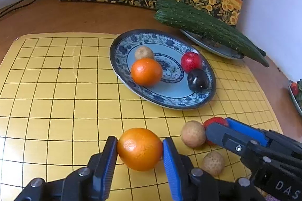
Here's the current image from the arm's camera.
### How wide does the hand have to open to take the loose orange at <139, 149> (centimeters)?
3.4 centimeters

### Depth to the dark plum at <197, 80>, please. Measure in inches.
7.0 inches

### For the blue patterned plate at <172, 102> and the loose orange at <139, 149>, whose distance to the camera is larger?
the blue patterned plate

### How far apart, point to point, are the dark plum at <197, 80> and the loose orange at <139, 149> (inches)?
4.5 inches

